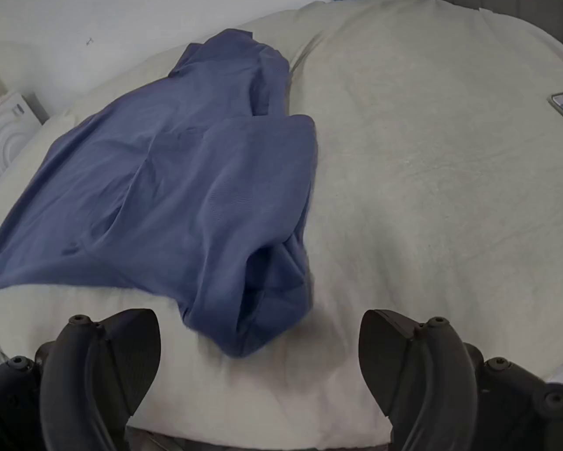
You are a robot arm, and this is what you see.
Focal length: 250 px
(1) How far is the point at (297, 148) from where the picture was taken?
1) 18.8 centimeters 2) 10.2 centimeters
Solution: 1
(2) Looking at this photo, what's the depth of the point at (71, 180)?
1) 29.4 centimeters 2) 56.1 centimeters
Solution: 1
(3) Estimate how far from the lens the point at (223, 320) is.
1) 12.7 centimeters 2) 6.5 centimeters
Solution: 1
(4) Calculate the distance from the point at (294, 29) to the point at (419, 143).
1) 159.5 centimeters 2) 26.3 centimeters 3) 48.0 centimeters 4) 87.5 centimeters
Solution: 3
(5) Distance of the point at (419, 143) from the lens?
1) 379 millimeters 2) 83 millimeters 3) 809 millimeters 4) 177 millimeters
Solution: 4
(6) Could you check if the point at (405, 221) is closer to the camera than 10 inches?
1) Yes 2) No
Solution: 1
